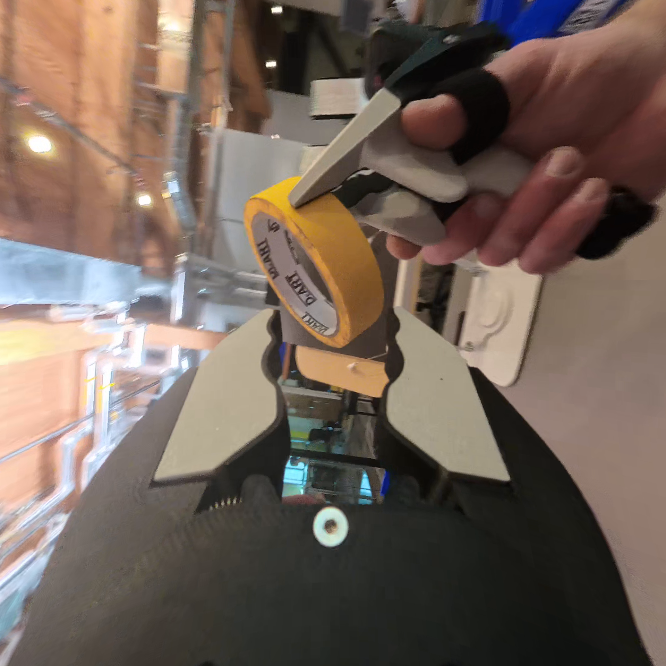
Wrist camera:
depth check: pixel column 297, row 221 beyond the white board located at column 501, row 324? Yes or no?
No.
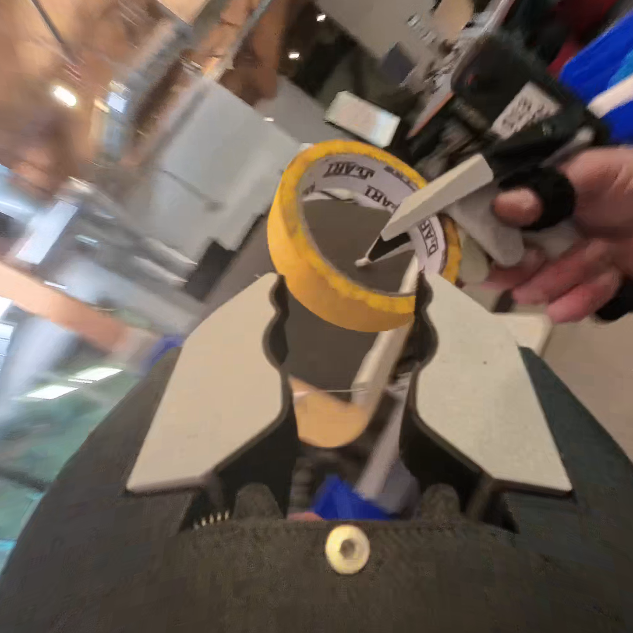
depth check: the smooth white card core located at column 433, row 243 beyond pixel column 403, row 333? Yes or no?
No.
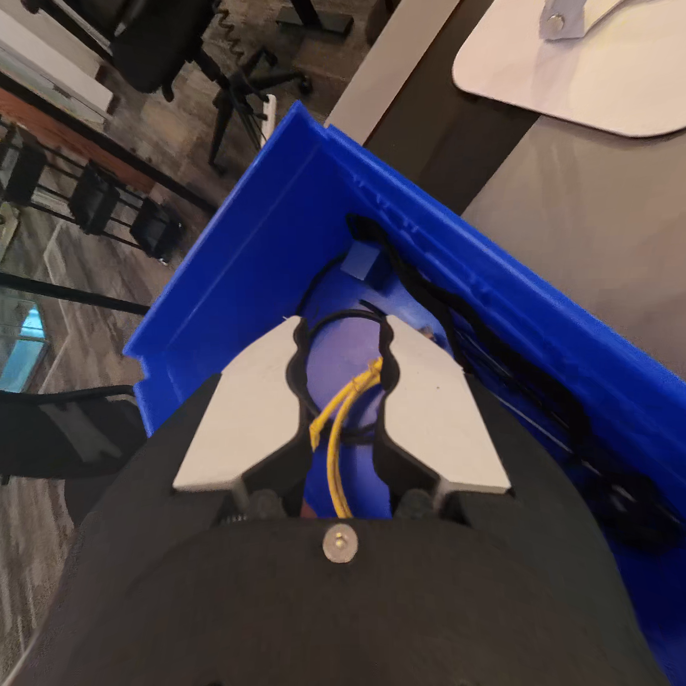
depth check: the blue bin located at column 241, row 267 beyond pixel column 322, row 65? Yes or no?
No.
